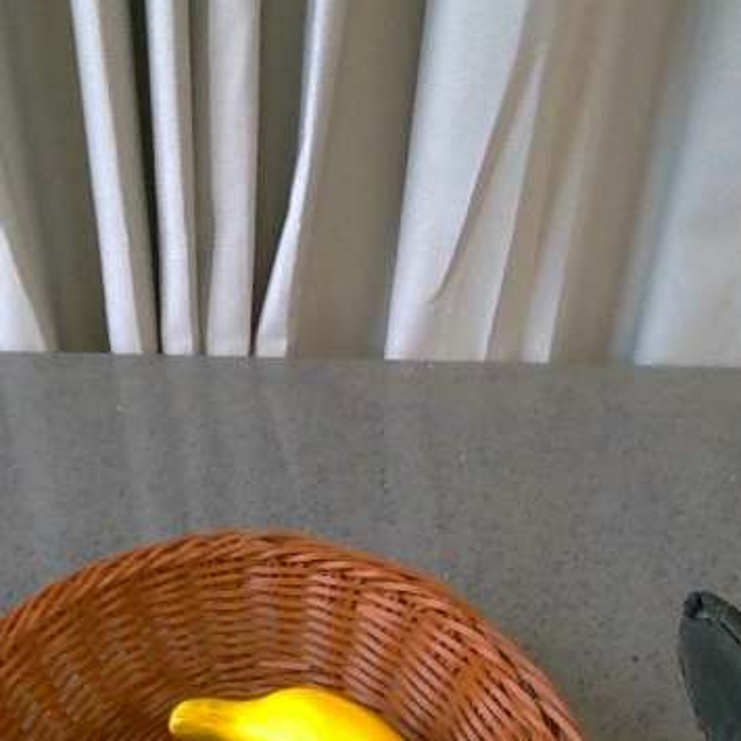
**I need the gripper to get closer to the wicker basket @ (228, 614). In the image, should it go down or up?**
Down.

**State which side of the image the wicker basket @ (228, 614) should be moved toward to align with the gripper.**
Right.

